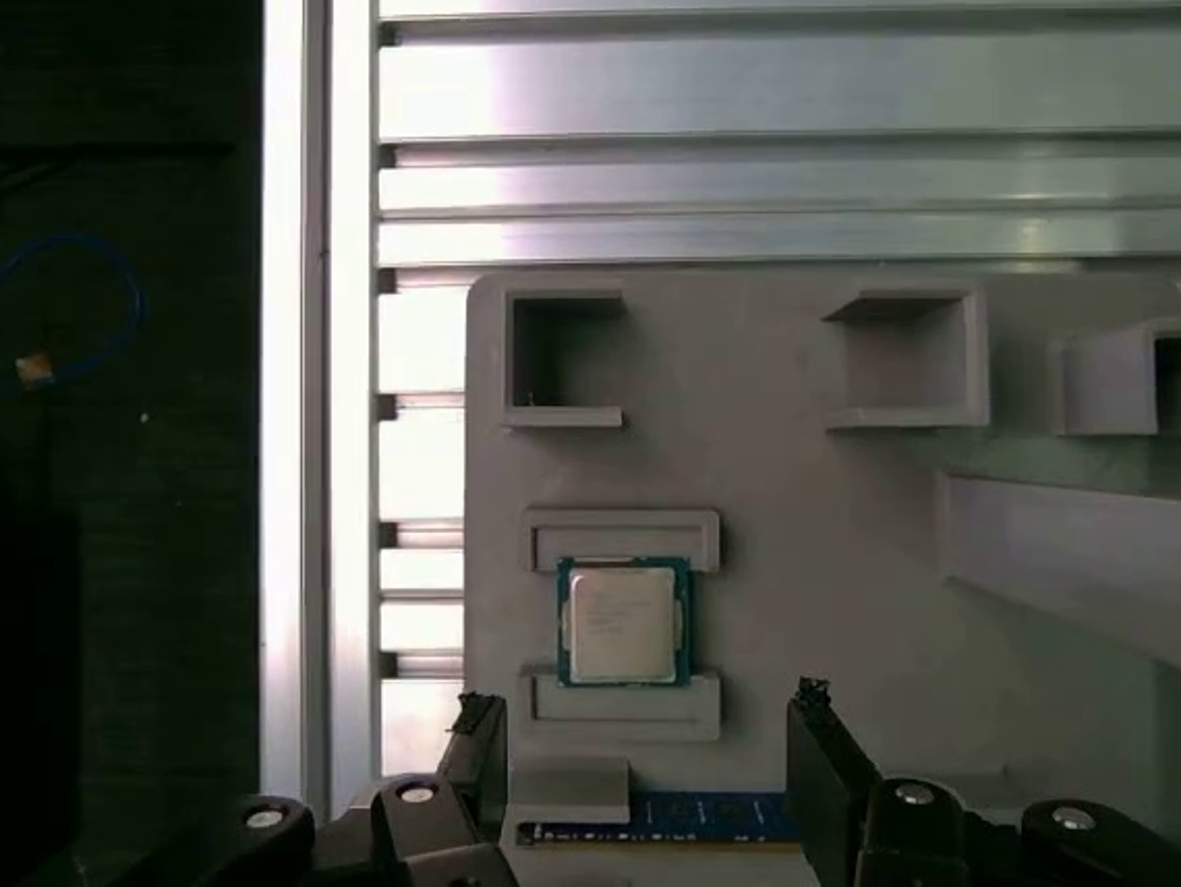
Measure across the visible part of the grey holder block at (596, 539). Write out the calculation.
Actual size ≈ 5.6 cm
Edge pixels: (523, 539), (719, 539)
Apparent size = 719 − 523 = 196 px
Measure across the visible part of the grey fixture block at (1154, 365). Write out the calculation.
Actual size ≈ 2.9 cm
Edge pixels: (1154, 320), (1154, 434)
Apparent size = 434 − 320 = 114 px
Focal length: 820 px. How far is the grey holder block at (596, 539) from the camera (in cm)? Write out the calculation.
Depth = focal length × actual size / apparent size = 820 × 5.6 / 196 = 23.4 cm
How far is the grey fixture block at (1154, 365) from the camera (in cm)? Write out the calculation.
Depth = focal length × actual size / apparent size = 820 × 2.9 / 114 = 20.9 cm
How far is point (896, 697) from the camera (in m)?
0.243
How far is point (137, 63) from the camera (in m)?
1.143
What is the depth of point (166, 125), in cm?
113.8
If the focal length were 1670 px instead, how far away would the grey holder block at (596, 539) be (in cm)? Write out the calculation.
Depth = focal length × actual size / apparent size = 1670 × 5.6 / 196 = 47.7 cm
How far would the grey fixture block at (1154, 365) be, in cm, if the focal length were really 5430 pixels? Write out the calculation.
Depth = focal length × actual size / apparent size = 5430 × 2.9 / 114 = 138.1 cm
